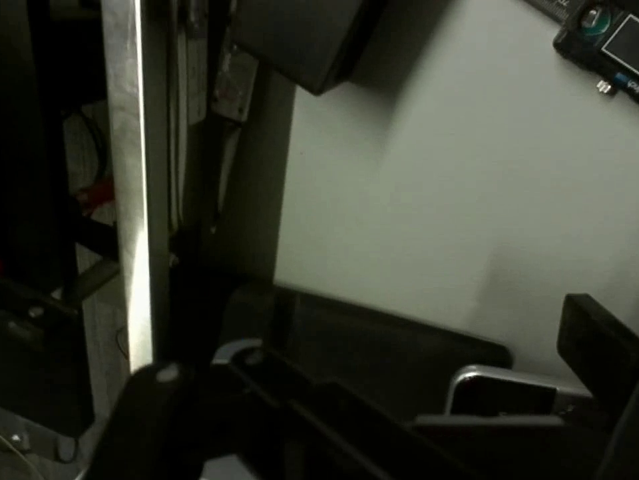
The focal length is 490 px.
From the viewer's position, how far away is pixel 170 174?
0.241 metres

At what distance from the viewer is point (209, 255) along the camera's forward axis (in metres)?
0.313

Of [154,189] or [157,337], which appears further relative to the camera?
[157,337]

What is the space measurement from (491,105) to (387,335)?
5.36 inches

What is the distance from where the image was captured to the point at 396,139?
0.803ft

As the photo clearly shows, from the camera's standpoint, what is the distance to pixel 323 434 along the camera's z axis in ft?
0.275

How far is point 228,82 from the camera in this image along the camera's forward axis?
0.247m

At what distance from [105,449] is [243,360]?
1.37 inches

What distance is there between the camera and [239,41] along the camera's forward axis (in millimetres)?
199

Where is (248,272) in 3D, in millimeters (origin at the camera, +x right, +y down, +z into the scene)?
(-45, 21, 313)

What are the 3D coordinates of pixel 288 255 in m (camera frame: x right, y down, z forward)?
(-0.019, 0.010, 0.298)

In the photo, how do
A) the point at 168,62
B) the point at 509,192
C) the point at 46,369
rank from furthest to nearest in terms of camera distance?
the point at 46,369, the point at 509,192, the point at 168,62

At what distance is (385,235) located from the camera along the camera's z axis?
0.270m

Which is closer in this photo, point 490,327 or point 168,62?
point 168,62

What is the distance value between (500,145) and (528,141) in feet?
0.042

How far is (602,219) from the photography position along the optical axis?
0.229 meters

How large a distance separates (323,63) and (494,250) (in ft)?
0.436

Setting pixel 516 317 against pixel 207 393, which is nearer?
pixel 207 393

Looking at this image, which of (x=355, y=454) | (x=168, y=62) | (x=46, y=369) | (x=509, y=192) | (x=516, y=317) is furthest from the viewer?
(x=46, y=369)

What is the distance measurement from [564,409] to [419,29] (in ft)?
0.665

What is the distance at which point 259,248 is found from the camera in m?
0.302

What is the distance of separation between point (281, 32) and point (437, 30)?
7.4 centimetres

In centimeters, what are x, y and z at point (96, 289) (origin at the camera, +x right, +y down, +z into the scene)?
(-15.3, 3.4, 34.2)
